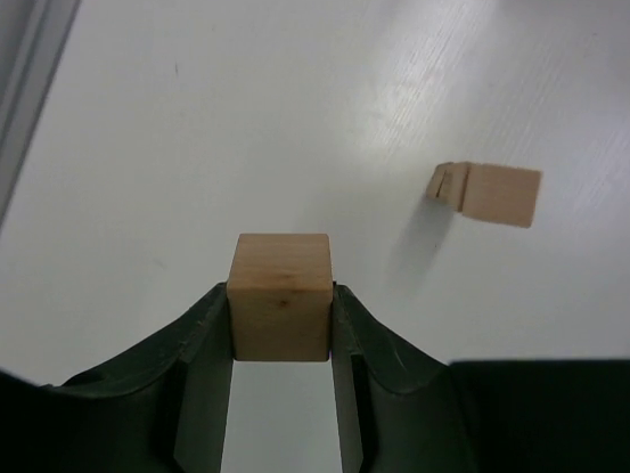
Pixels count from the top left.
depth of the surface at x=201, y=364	9.5 centimeters
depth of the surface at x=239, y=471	46.3 centimeters
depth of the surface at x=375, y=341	9.4 centimeters
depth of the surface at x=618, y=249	39.9 centimeters
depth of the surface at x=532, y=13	38.4 centimeters
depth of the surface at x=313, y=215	42.4 centimeters
